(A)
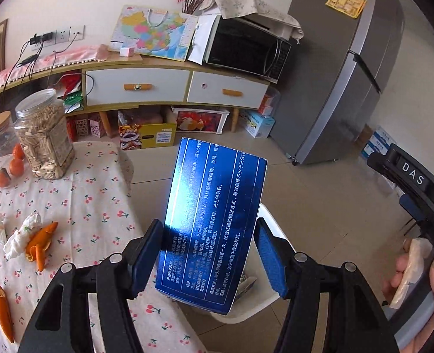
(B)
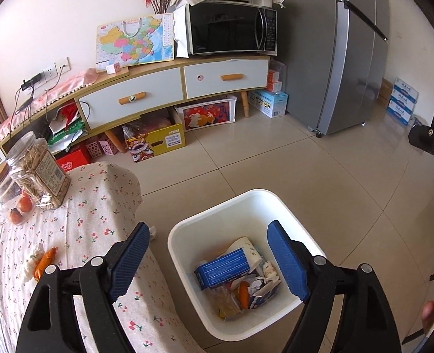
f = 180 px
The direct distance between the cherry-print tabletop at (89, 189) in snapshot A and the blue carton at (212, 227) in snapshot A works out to 261 mm.
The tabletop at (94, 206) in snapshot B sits 271 mm from the camera.
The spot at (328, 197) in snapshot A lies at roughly 980 mm from the camera.
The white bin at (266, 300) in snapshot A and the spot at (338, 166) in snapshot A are 1525 mm apart.
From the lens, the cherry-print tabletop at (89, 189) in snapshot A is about 252 mm away.
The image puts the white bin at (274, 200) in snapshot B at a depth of 339 mm.
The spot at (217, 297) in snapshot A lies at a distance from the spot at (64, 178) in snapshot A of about 325 mm.
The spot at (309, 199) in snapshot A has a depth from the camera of 908 mm.
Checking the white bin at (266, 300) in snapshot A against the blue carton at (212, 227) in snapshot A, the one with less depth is the blue carton.
